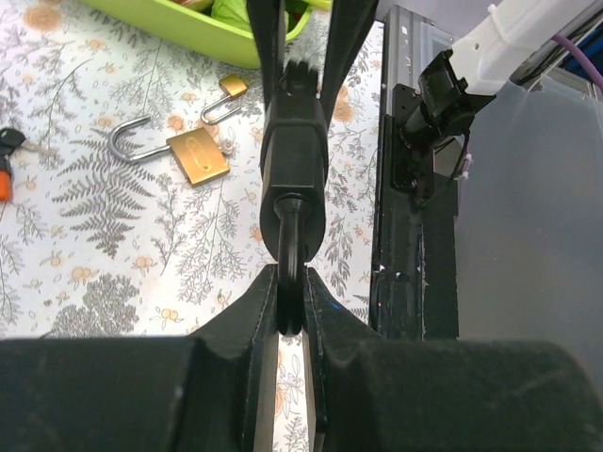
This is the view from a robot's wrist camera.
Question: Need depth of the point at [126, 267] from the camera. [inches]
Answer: 15

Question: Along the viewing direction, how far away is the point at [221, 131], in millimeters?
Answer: 477

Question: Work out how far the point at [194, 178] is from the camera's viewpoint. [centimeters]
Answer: 43

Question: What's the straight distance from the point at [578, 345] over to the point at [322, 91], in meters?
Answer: 0.60

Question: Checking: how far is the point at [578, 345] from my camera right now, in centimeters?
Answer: 54

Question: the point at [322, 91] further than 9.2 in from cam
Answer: no

